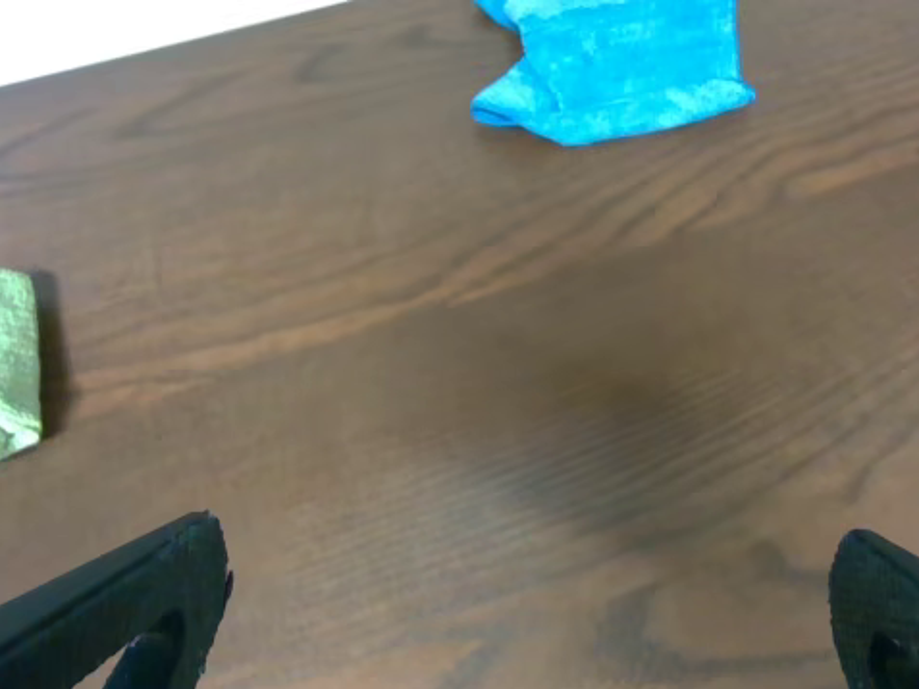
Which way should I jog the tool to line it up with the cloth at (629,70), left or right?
Right, I think.
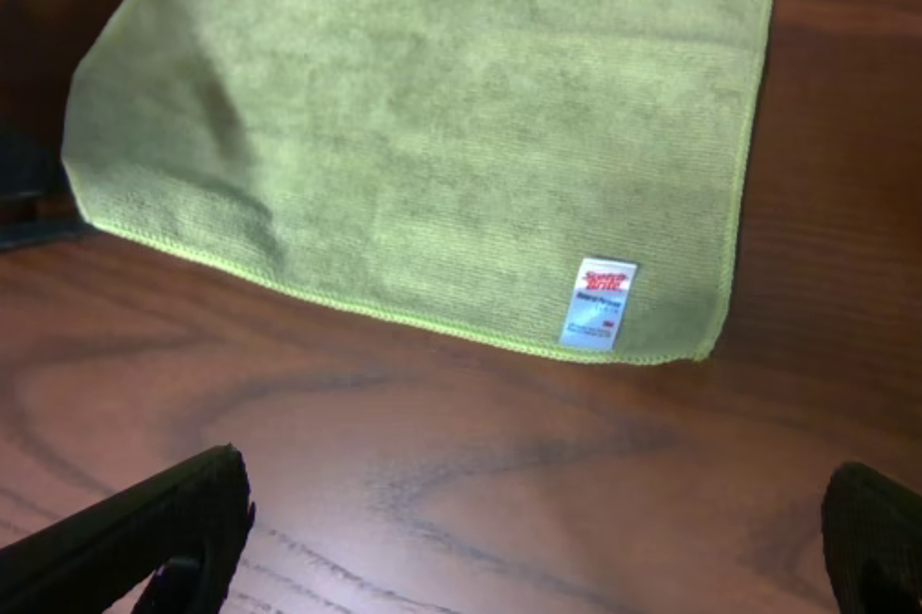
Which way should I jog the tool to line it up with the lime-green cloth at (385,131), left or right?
Left, I think.
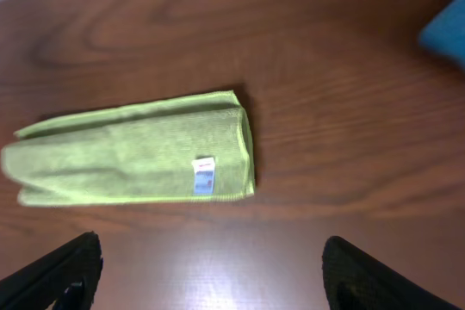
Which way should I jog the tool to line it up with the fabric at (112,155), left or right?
Left, I think.
